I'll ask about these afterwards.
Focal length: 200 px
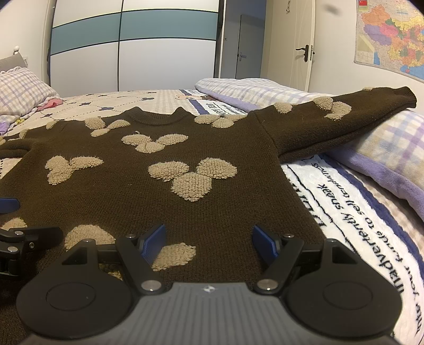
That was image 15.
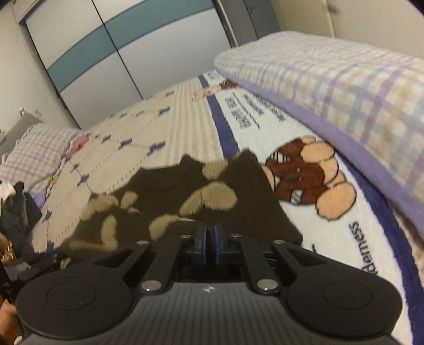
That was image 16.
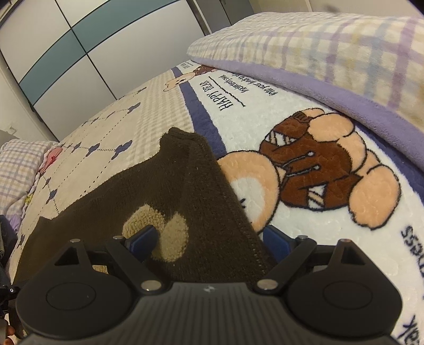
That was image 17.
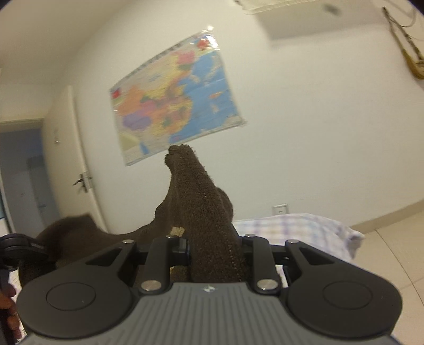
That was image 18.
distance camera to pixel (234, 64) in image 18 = 42.3 inches.
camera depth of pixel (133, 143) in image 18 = 57.3 inches.
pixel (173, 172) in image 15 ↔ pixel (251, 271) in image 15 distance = 5.5 inches.
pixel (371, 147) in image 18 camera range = 34.5 inches.
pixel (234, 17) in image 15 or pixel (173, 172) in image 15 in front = Pixel (173, 172) in image 15.
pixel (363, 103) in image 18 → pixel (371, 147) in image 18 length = 10.6 inches.
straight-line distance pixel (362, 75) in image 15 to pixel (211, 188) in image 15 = 67.4 inches.
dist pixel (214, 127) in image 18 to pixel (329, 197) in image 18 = 32.8 inches.
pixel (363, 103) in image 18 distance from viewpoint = 33.1 inches.
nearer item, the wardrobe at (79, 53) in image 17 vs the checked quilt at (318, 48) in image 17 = The checked quilt.
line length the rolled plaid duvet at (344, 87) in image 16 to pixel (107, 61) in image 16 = 68.7 inches.
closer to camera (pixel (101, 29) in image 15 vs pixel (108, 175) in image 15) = Pixel (108, 175) in image 15.
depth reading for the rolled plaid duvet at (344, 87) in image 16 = 9.3 inches.
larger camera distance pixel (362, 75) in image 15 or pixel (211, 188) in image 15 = Pixel (362, 75) in image 15.
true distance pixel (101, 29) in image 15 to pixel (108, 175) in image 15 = 72.2 inches.
